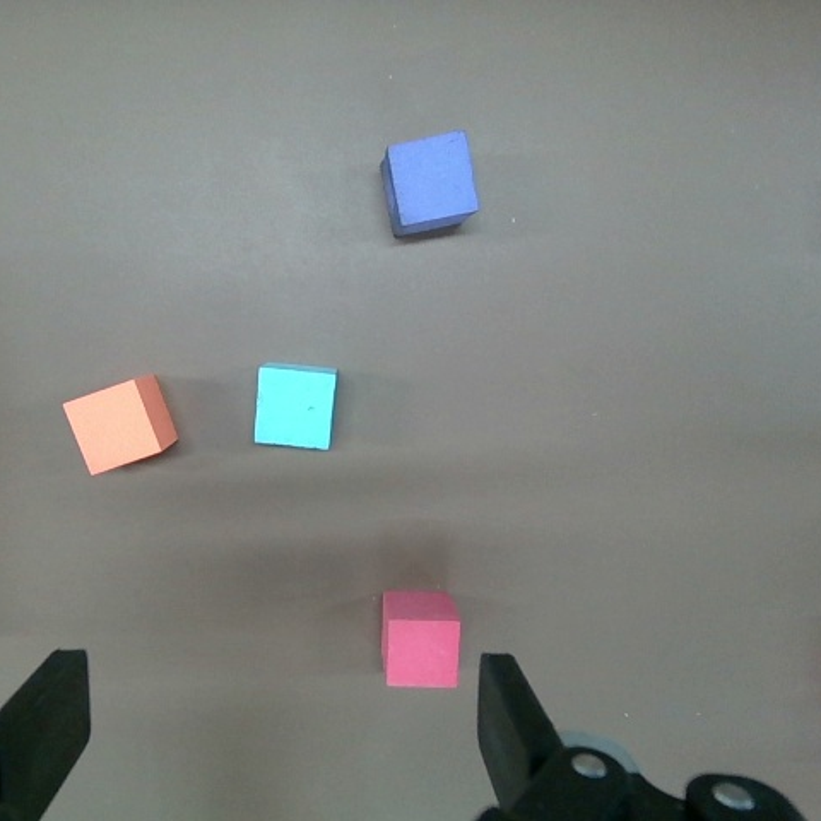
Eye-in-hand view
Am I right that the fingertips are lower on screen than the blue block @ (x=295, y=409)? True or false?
true
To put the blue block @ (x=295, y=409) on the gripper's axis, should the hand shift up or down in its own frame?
up
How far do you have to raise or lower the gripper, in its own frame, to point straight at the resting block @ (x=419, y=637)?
14.8 cm down
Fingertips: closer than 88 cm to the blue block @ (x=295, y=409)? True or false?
true
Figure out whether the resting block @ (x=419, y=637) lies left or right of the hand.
right
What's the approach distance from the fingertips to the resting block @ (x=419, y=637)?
36.2 cm
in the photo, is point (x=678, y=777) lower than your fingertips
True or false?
true
